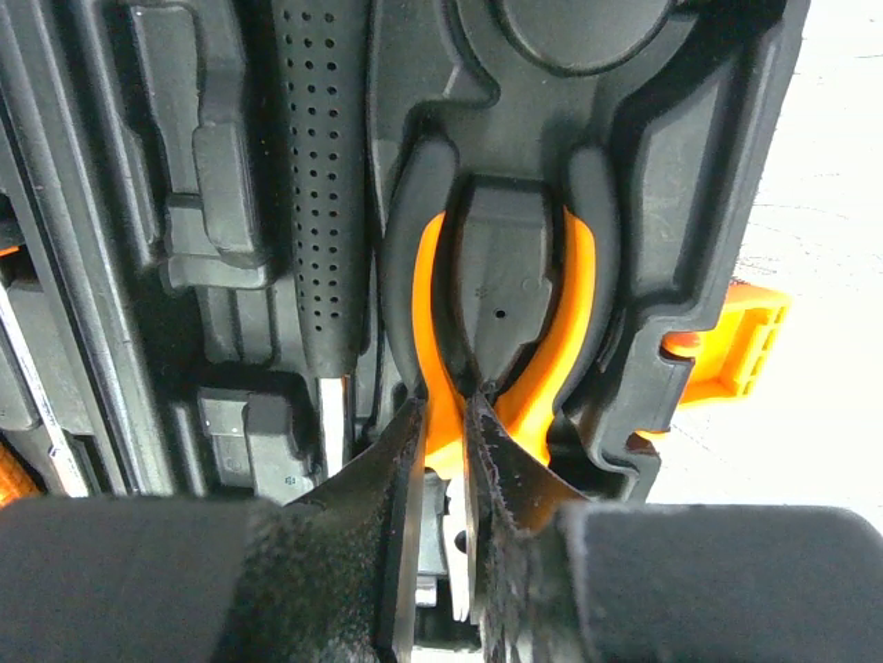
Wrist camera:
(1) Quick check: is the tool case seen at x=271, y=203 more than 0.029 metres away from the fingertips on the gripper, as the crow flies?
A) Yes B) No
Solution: A
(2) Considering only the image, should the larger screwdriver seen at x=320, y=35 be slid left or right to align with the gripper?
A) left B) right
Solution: B
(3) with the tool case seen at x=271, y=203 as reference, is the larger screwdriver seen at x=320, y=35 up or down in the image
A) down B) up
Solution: B
